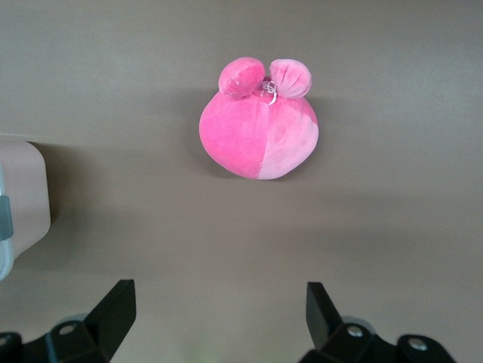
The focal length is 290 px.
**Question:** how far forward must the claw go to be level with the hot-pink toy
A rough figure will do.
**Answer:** 239 mm

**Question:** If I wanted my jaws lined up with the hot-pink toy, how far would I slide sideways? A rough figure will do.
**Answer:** Right: 34 mm

